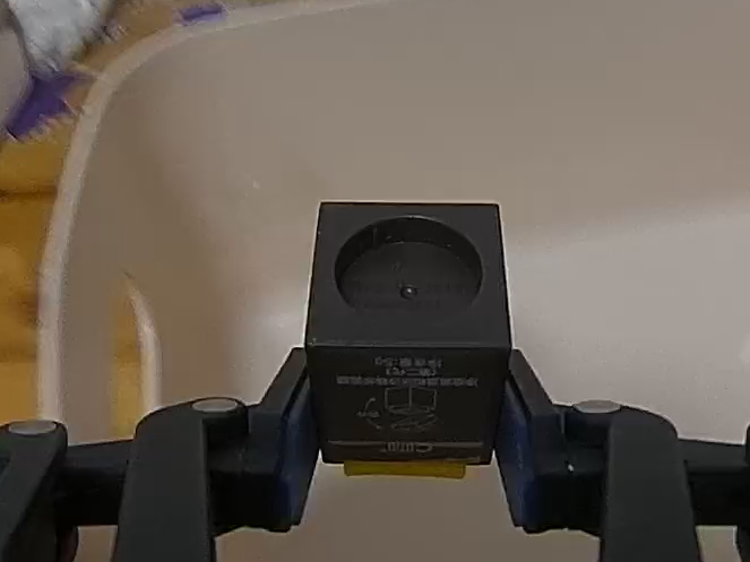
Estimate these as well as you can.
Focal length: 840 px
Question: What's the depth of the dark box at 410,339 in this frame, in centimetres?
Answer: Its depth is about 12.6 cm.

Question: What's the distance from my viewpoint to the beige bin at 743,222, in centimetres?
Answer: Roughly 33.5 cm.

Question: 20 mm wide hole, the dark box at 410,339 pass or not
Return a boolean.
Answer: false

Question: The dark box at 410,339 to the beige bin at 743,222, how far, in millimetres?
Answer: Best guess: 252 mm.

